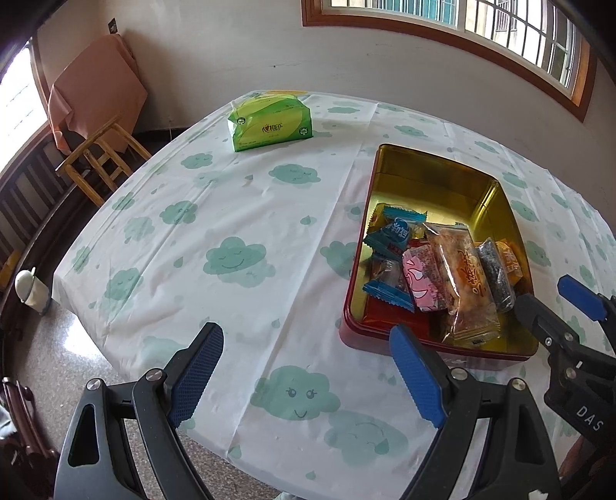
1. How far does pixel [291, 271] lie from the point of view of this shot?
22.4 centimeters
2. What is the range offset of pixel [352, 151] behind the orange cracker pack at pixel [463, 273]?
18.9 centimeters
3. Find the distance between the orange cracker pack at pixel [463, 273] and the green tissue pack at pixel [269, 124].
33.5 centimeters
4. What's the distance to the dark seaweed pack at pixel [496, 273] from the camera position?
14.8 centimeters
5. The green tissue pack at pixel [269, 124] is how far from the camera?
32.5 centimeters
